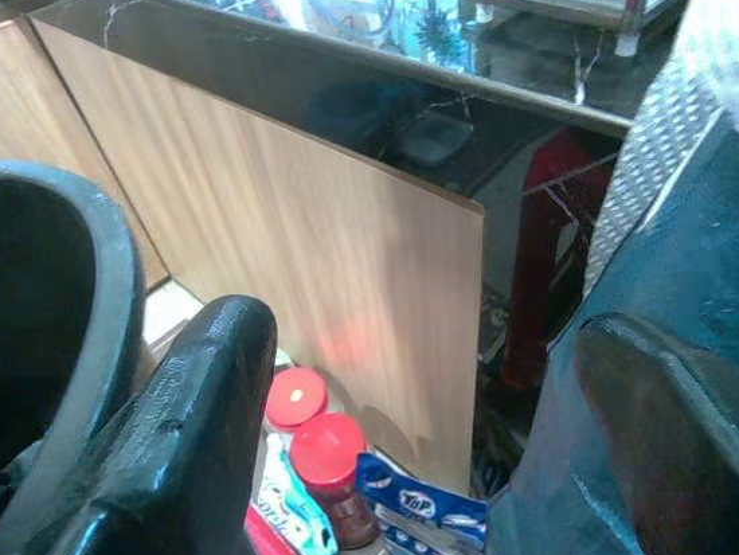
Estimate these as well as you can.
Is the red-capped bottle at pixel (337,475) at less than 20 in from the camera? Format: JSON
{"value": false}
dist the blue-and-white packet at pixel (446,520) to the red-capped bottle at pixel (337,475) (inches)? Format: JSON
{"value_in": 6.5}
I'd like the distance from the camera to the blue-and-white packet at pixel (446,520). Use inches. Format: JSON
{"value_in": 28.0}
